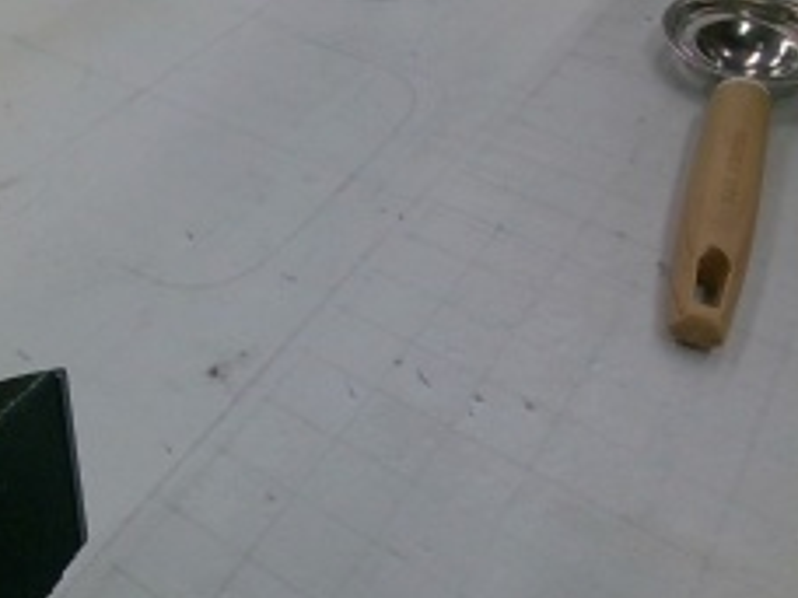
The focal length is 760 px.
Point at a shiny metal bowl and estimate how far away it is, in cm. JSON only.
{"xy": [740, 33], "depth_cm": 32.2}
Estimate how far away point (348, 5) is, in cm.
35.4
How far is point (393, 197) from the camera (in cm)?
26.9
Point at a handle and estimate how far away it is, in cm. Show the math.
Location: (719, 211)
Edges: (682, 206), (754, 221)
Apparent span = √((754 - 682)² + (221 - 206)²) = 74 px
Actual span ≈ 2.2 cm
Depth = focal length · actual span / apparent span = 760 · 2.2 / 74 = 22.6 cm
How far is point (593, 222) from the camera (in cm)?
26.3
